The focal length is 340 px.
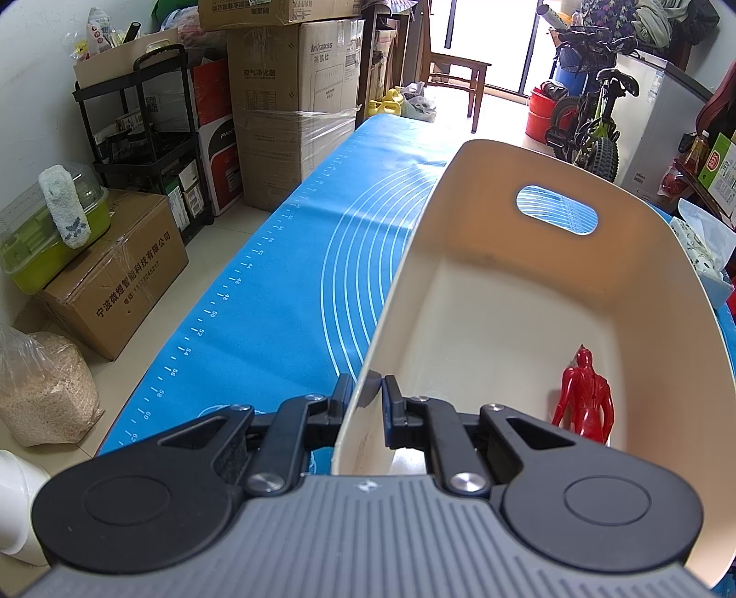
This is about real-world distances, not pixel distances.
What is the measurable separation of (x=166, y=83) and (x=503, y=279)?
3.356 ft

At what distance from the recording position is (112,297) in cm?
65.3

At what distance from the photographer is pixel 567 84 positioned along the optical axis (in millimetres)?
1576

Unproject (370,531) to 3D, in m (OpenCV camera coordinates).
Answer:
(0.000, 0.036, 0.046)

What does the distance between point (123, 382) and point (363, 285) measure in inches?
28.95

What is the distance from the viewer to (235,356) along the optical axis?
0.24 meters

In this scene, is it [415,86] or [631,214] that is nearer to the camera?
[631,214]

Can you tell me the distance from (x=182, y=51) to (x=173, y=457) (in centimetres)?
99.3

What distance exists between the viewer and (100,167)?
2.465ft

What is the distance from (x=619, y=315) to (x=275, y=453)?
12.79 inches

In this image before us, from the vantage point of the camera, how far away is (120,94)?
732 millimetres

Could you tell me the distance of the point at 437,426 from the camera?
0.266ft

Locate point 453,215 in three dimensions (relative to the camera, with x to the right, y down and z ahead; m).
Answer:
(0.073, -0.075, 0.284)

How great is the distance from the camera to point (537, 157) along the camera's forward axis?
0.25 m

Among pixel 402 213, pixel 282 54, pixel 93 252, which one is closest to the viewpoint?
pixel 402 213

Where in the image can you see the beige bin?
(505, 322)

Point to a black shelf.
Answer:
(141,129)

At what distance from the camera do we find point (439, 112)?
74.04 inches

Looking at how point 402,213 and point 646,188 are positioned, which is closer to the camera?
point 402,213
